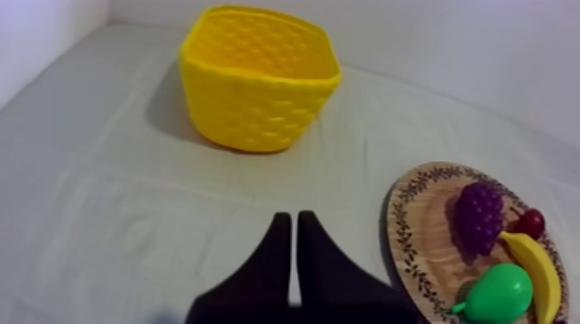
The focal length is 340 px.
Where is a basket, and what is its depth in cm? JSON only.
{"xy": [258, 76], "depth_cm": 33.4}
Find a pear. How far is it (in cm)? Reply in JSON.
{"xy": [500, 294], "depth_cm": 27.4}
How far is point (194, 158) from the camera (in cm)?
40.4
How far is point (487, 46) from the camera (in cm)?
63.4
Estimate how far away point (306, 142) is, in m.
0.48
